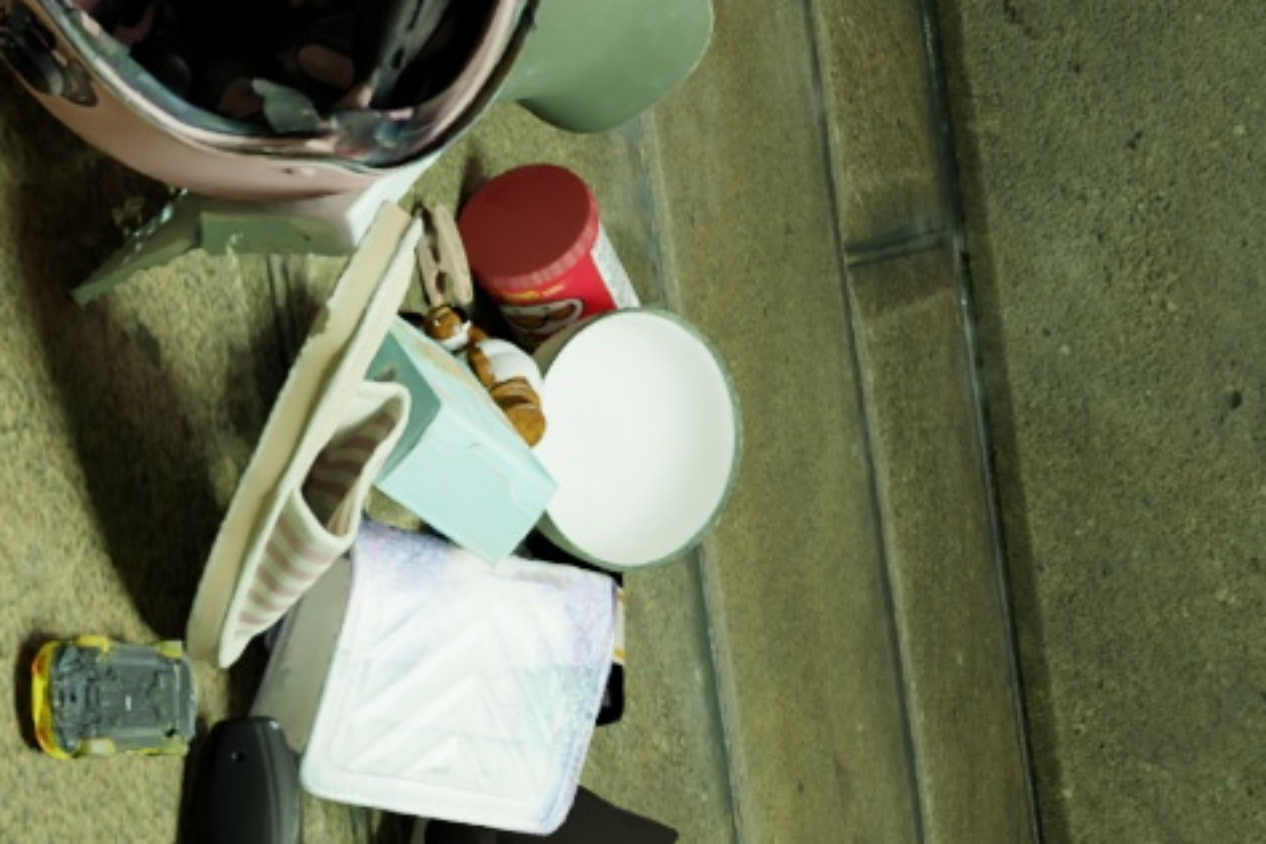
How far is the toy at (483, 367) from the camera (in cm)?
129.1
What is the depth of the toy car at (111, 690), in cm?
98.9
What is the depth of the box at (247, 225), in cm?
107.0
